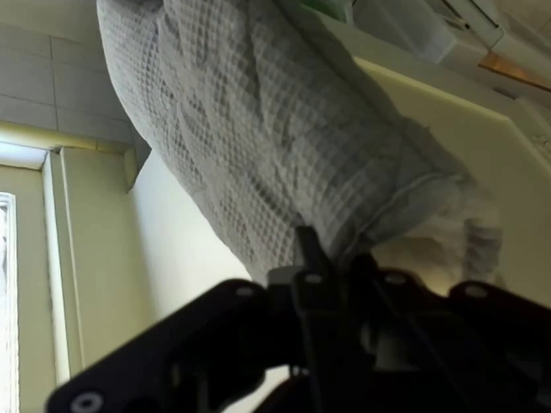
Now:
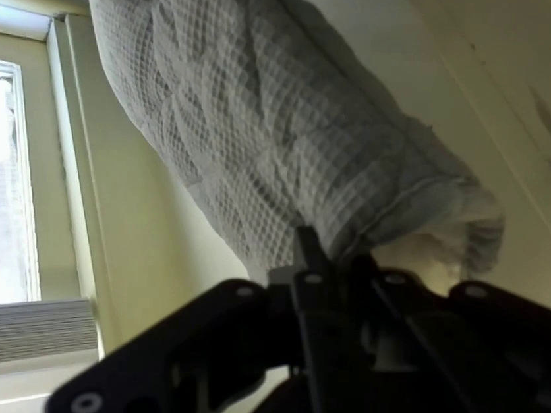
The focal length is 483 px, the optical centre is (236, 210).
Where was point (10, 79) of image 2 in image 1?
[4, 207]
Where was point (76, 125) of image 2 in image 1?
[65, 256]
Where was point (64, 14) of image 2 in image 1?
[59, 147]
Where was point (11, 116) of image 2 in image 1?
[3, 244]
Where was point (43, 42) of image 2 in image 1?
[38, 170]
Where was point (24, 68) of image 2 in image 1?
[19, 196]
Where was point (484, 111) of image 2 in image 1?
hidden
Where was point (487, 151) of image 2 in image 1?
hidden
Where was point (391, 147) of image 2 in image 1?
moved
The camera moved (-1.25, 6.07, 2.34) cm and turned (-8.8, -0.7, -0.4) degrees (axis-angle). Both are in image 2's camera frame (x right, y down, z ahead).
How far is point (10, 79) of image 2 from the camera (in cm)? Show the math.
Match in image 1: (4, 207)
Lens distortion: small
Corrected for the turn = (4, 207) rotated by (8.8, 0.7, 0.4) degrees = (9, 131)
Shift in y = 131 - 79 = 52 px
Pixels from centre = 131 - 210 = -79 px
Depth = (focal length × move down - pixels from centre × move ahead) / shift = (483 × 6.07 - (-79) × 2.34) / 52 = (2931.81 - (-184.86)) / 52 = 3116.67 / 52 = 59.9 cm
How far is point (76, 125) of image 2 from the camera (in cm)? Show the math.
Match in image 1: (65, 256)
Lens distortion: small
Corrected for the turn = (65, 256) rotated by (8.8, 0.7, 0.4) degrees = (72, 180)
Shift in y = 180 - 125 = 55 px
Pixels from centre = 180 - 210 = -30 px
Depth = (focal length × move down - pixels from centre × move ahead) / shift = (483 × 6.07 - (-30) × 2.34) / 55 = (2931.81 - (-70.2)) / 55 = 3002.01 / 55 = 54.6 cm
